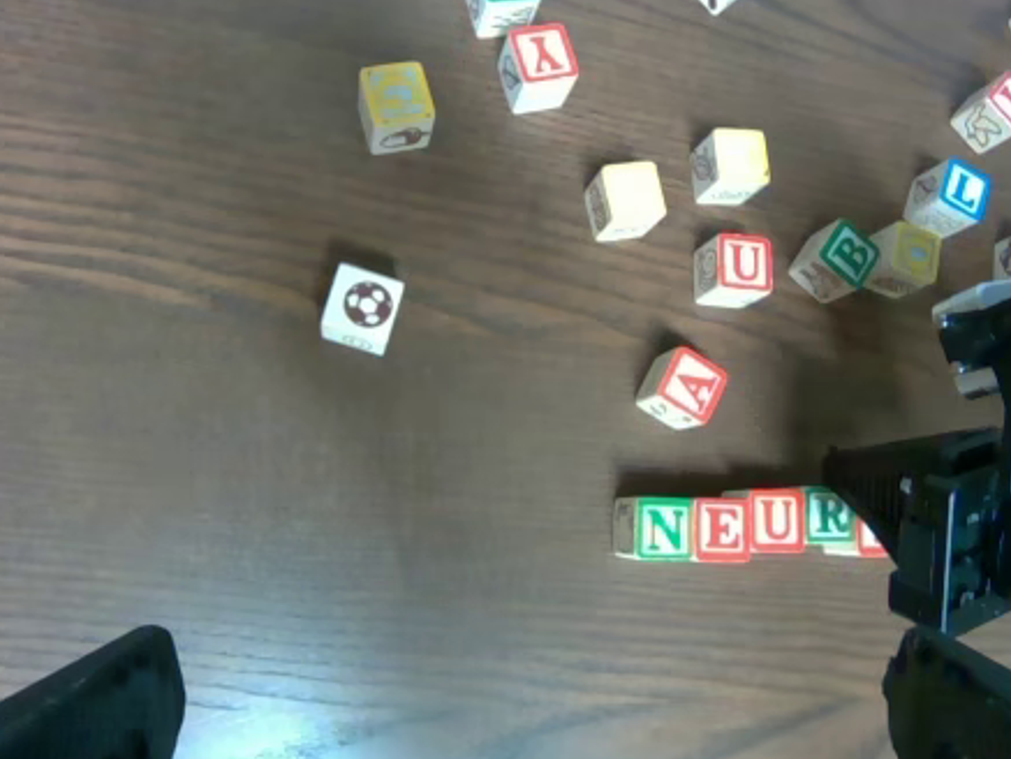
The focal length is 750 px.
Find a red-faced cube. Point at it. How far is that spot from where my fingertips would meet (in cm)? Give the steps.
Where the fingertips would meet: pixel (521, 673), depth ≈ 9.5 cm
Red-faced cube: pixel (736, 255), depth ≈ 39.0 cm
Ahead = object depth − fingertip depth = 39.0 − 9.5 = 29.5 cm
Right of the fingertips ≈ 10.9 cm
Down from the fingertips ≈ -11.2 cm
Distance = √(ahead² + right² + down²) = √(29.5² + 10.9² + (-11.2)²) = 33.4 cm
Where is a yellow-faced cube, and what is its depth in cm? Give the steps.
Pixel: (623, 195)
Edge pixels: (589, 208), (663, 193)
Span in the image = √((663 − 589)² + (208 − 193)²) = 76 px
Actual span ≈ 3.9 cm
Depth = focal length × actual span / span in the image = 750 × 3.9 / 76 = 38.5 cm
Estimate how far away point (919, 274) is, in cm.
41.6
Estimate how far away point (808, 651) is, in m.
0.40
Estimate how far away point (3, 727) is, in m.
0.07
